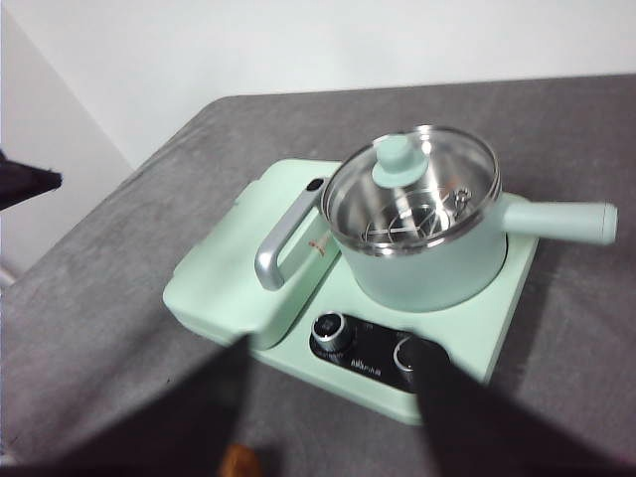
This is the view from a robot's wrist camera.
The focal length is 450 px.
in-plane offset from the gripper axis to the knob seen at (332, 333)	right: 1 centimeter, then down: 16 centimeters
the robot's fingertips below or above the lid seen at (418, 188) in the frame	below
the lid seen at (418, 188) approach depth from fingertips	27 centimeters
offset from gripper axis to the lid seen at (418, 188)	right: 8 centimeters; down: 3 centimeters
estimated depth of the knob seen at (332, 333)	40 centimeters
